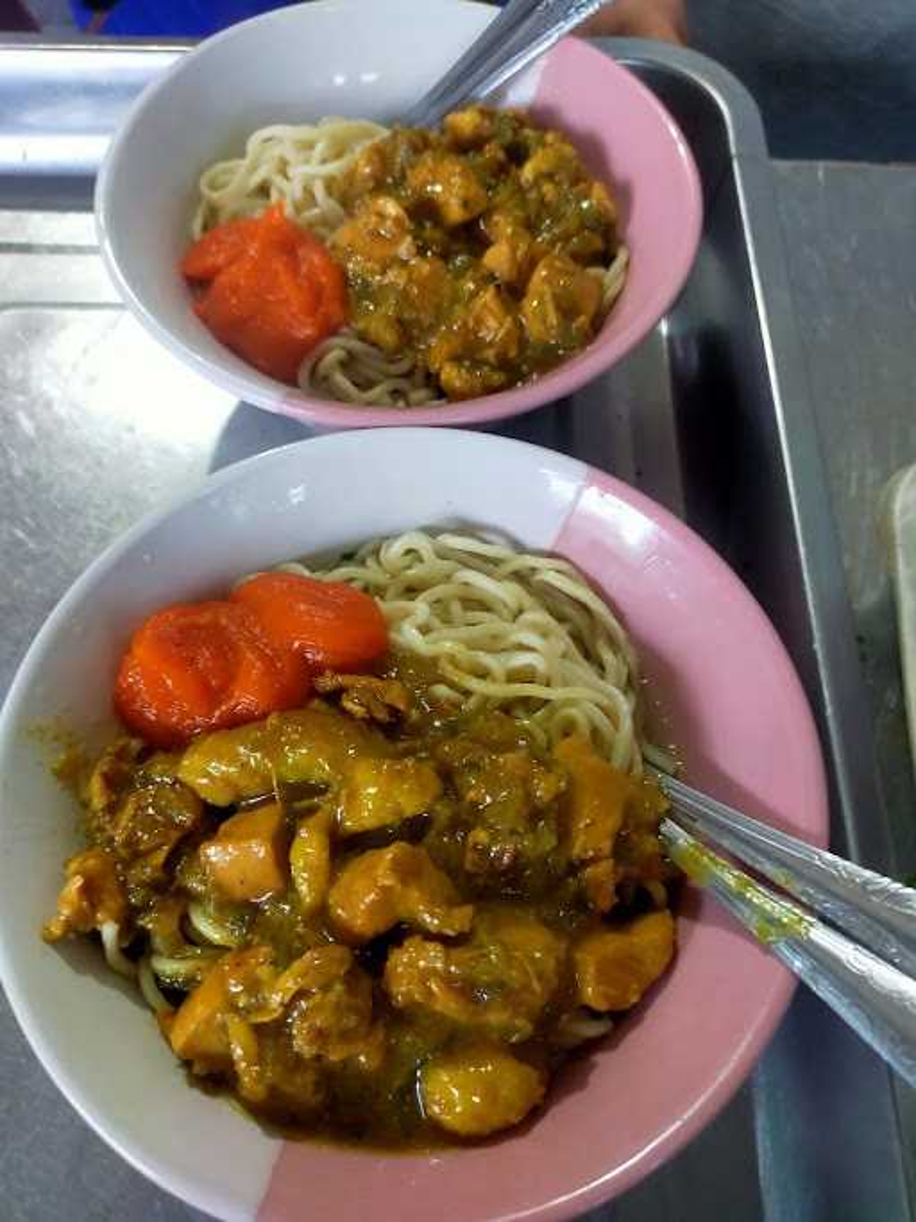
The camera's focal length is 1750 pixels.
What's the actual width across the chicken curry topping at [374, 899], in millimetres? 130 mm
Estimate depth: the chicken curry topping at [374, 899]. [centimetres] 36.5 cm
